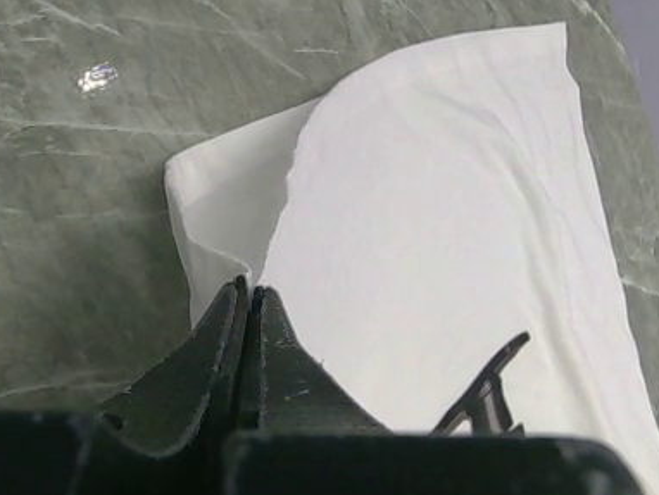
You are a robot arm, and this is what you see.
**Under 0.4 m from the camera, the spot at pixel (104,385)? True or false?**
True.

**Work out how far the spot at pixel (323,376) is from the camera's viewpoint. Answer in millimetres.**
Roughly 94 mm from the viewpoint.

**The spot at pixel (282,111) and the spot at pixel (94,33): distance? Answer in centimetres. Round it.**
It's about 10 cm.

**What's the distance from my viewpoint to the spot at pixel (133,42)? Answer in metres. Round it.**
Close to 0.29 m.

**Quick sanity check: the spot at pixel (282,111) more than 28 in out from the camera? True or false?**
False.

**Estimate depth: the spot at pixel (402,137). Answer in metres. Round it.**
0.39 m.

